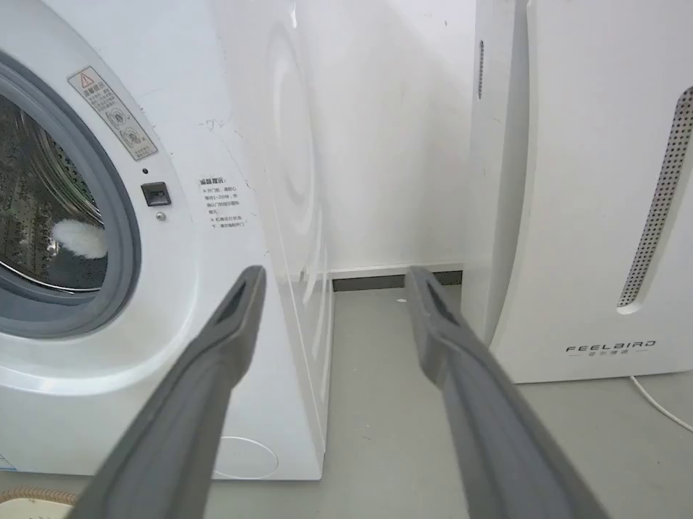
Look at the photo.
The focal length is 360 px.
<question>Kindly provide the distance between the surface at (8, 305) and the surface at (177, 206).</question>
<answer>32.4 centimetres.</answer>
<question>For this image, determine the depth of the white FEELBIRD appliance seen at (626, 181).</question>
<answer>44.3 centimetres.</answer>
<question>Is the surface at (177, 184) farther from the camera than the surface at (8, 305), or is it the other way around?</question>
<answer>The surface at (8, 305).</answer>
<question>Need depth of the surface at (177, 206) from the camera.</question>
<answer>32.7 centimetres.</answer>
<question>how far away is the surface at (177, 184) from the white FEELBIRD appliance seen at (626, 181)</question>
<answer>51.6 centimetres.</answer>
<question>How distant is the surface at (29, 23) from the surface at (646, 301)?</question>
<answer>80.0 centimetres.</answer>
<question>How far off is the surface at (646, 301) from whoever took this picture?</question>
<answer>54.8 centimetres.</answer>
